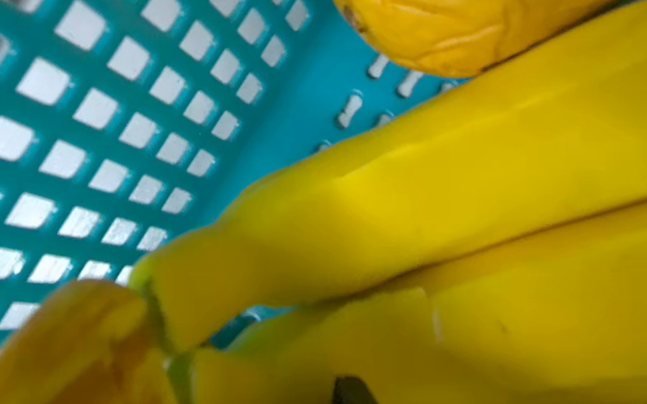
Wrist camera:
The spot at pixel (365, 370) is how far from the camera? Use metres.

0.100 m

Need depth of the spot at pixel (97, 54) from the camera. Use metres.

0.087 m

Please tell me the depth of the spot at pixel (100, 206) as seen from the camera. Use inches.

4.3 in

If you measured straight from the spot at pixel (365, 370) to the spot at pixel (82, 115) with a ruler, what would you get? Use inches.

2.6 in

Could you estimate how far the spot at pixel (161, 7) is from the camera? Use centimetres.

10.0 cm

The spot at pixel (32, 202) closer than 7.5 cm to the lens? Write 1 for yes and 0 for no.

0

